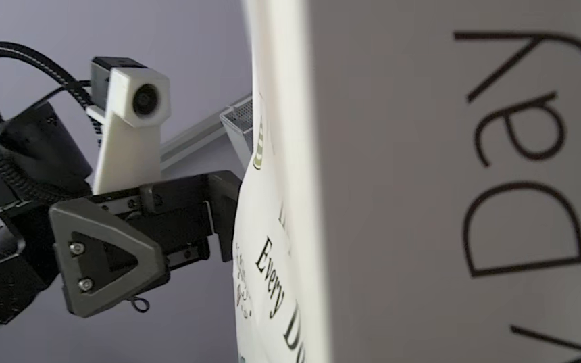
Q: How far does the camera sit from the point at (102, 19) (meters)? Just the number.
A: 0.709
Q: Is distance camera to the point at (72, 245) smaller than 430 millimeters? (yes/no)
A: yes
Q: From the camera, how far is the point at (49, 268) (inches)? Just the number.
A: 14.7
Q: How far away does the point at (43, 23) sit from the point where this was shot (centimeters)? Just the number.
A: 68.8
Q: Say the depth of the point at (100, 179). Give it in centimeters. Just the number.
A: 30.6
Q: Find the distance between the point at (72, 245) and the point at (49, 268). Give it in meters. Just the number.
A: 0.111
